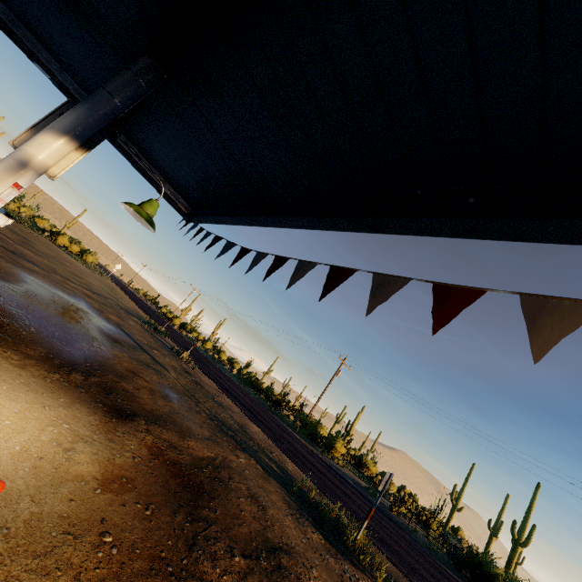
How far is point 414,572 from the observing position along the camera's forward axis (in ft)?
26.3

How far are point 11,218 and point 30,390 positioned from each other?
7.62 ft

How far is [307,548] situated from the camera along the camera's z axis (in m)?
5.16

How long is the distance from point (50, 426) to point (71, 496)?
116cm

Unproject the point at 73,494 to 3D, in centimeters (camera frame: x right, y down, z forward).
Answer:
(-217, 202, 290)

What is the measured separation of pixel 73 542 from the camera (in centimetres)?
244

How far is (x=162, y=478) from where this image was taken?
13.6 feet

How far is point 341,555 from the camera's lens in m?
5.79

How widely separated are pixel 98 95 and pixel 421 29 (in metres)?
3.20

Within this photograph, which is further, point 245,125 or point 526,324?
point 245,125

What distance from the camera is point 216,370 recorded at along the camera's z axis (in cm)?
2519

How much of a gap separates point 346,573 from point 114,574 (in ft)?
14.9

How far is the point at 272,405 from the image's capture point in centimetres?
2784

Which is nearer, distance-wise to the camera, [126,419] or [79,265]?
[126,419]

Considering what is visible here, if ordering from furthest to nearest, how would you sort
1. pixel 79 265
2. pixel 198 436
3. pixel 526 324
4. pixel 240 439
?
pixel 79 265
pixel 240 439
pixel 198 436
pixel 526 324

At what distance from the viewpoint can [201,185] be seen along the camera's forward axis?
234 inches

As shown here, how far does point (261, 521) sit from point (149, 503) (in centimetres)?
226

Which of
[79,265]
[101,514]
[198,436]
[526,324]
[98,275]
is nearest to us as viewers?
[526,324]

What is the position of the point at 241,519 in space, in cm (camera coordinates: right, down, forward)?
(-77, 357, 454)

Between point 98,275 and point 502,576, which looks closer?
point 502,576

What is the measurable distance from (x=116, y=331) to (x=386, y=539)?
12.1 m

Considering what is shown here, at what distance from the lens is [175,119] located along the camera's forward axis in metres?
4.53

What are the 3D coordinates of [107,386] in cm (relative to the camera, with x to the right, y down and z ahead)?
(-371, 192, 589)
